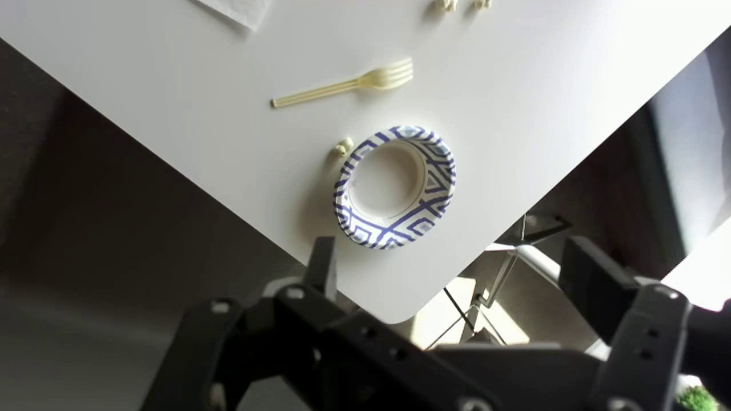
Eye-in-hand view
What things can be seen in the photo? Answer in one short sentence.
A white table holds a patterned bowl, a pale plastic fork, a white napkin or paper and a few small pale pieces, with black gripper parts in front.
how much farther is the pale plastic fork at (356, 84) compared to the surface at (165, 64)
About 2.8 in further away.
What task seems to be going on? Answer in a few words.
Possibly clearing or setting a table
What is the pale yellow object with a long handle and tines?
A plastic fork
If you stretched a string from the surface at (478, 368) straight to the pale plastic fork at (356, 84), how long would it be?
14.8 in
